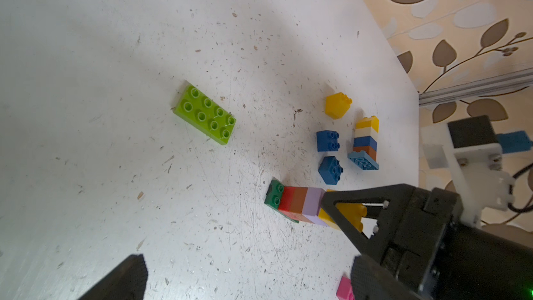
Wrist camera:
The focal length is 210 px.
Q1. What is the current distance between the fingertips and the loose yellow brick? A rough figure will do. Use a full sentence.
A1. The loose yellow brick lies roughly 33cm from the fingertips.

